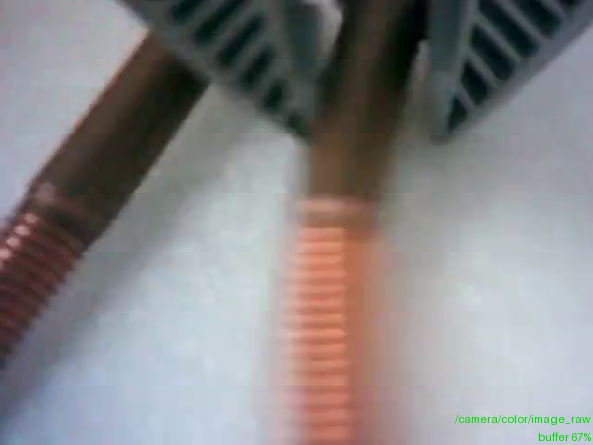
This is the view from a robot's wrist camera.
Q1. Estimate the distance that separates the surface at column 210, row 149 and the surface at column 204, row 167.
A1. 0.5 cm

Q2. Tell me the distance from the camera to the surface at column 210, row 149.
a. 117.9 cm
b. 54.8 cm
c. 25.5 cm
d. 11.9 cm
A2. d

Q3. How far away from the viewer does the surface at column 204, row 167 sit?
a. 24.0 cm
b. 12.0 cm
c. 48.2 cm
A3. b

